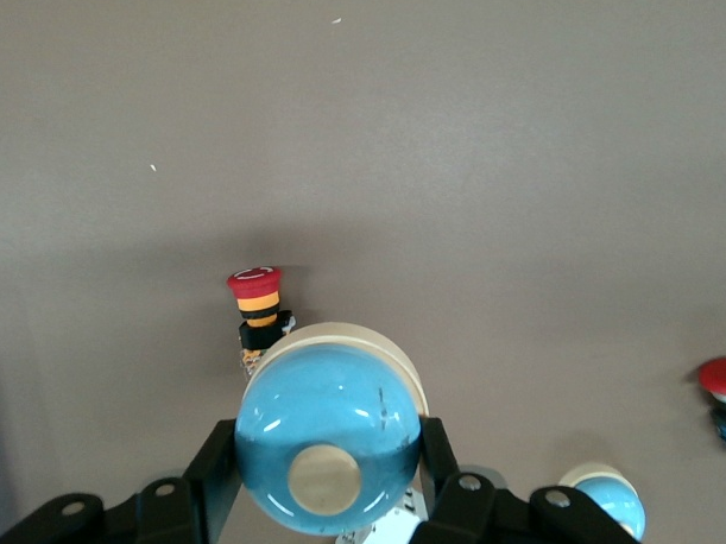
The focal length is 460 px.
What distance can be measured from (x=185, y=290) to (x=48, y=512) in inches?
10.12

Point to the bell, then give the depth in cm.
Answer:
(329, 442), 12.9 cm

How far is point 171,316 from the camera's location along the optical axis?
351 millimetres

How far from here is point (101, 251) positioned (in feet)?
1.124

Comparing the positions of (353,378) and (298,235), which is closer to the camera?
(353,378)

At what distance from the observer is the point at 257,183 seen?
13.21 inches

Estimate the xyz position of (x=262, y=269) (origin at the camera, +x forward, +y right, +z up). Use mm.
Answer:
(337, -74, 2)

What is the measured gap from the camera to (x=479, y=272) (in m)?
0.346

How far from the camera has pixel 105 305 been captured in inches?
13.75

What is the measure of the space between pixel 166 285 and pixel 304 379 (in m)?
0.250

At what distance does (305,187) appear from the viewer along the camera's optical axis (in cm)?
33.6

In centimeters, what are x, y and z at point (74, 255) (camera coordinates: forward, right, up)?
(34.3, -21.8, 1.2)

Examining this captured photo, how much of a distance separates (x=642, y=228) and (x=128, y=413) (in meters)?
0.422

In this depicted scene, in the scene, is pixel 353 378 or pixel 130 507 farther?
pixel 353 378

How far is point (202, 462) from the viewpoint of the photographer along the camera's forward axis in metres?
0.127

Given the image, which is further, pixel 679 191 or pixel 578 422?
pixel 578 422

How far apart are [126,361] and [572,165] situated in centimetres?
36.9

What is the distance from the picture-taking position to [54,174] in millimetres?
333
